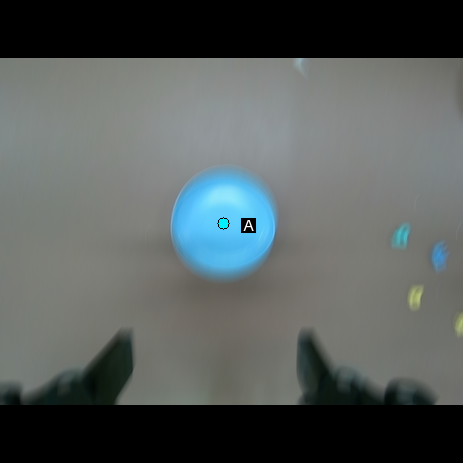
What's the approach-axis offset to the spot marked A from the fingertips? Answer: 39.2 cm ahead.
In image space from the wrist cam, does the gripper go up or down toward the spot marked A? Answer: Shift up, then it points at the spot marked A.
